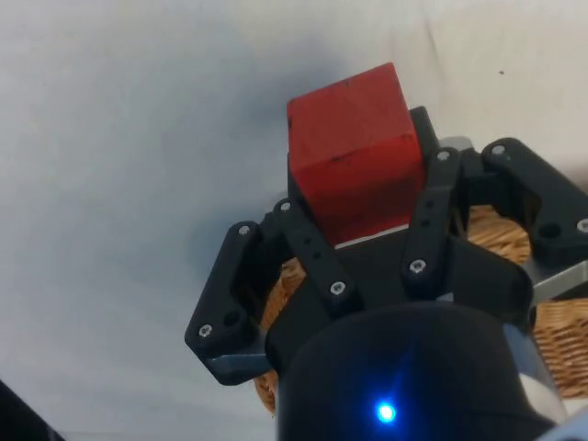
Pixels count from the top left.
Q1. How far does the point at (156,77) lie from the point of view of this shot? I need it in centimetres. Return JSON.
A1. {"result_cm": 31.2}

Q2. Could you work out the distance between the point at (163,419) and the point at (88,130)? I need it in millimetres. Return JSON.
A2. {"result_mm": 353}

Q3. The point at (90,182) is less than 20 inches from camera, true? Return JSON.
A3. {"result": true}

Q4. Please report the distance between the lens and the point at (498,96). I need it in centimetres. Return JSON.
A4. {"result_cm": 32.4}

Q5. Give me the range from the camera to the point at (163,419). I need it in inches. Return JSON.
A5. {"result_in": 22.8}

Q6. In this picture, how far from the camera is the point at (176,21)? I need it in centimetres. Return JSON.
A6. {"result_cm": 29.0}

